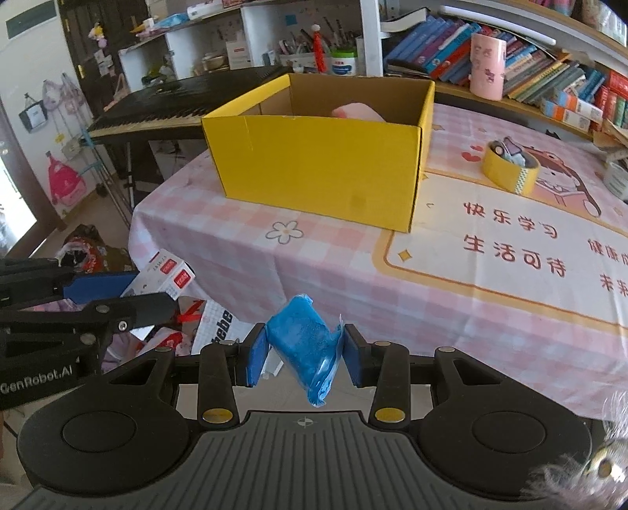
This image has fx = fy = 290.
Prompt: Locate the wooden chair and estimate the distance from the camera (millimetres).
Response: not in the image

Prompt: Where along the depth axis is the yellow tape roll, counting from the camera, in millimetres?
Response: 307

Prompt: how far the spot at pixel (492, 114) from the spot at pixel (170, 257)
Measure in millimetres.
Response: 771

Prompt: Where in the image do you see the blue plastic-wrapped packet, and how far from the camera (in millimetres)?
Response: (308, 345), 125 mm

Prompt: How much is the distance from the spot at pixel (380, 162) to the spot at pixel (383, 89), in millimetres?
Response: 208

